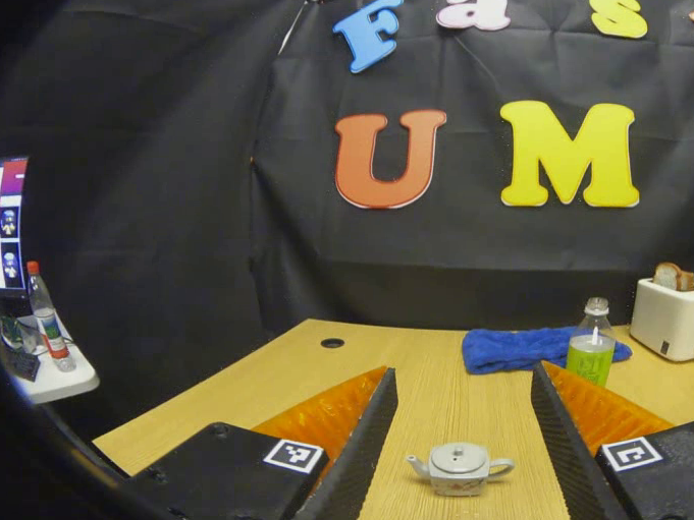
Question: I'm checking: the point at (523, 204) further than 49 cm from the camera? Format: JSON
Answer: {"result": true}

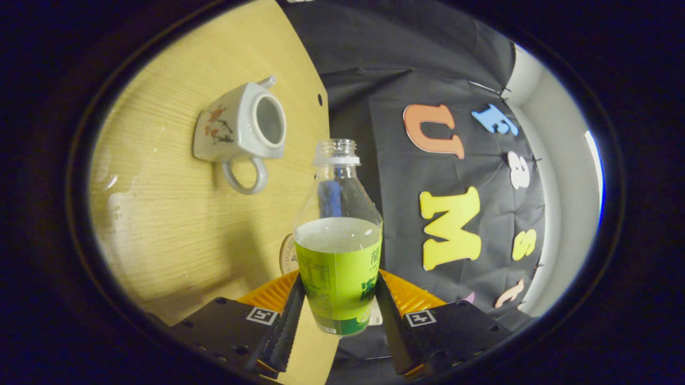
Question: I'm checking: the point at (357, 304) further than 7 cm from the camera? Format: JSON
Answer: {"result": true}

